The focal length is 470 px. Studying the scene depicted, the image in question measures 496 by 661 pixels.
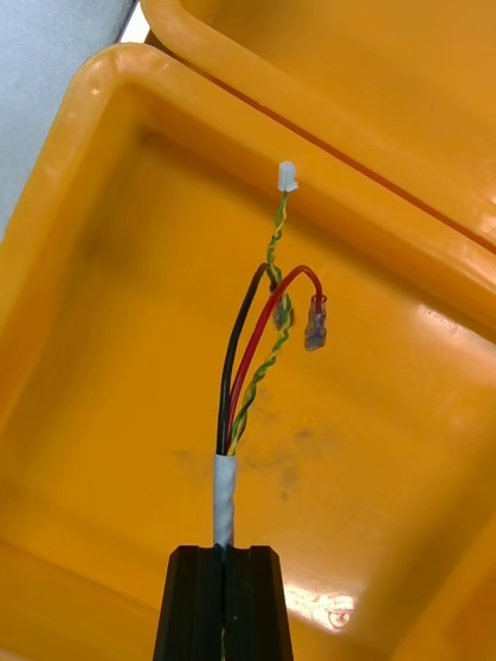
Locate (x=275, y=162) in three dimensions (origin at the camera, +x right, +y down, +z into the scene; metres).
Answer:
(0.011, -0.069, 0.192)

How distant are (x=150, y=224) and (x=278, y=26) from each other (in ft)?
0.39

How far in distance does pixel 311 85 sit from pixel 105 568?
31.1cm

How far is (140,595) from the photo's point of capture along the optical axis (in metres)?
0.30

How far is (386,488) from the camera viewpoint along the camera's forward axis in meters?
0.29

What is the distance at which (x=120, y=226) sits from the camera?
0.828ft

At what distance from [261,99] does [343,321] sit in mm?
132

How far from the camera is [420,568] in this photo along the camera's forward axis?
30.9 centimetres

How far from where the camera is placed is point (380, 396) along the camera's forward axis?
0.28m

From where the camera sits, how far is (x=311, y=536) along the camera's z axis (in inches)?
11.75

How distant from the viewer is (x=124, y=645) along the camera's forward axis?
26.8cm

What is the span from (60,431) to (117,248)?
0.11 meters

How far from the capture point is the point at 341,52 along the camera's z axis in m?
0.24

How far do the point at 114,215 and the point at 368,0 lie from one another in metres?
0.17

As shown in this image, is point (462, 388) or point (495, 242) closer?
point (495, 242)

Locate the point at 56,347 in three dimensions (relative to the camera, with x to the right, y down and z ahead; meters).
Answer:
(-0.110, 0.009, 0.263)

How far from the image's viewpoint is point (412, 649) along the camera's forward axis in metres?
0.31

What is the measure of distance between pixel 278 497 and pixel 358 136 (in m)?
0.21

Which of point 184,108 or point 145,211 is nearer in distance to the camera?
point 184,108

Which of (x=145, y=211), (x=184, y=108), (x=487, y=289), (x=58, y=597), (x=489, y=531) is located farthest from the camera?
(x=489, y=531)

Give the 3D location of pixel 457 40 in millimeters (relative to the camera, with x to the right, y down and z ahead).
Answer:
(108, -150, 245)

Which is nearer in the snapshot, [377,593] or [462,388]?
[462,388]

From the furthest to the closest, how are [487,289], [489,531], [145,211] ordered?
[489,531] → [145,211] → [487,289]
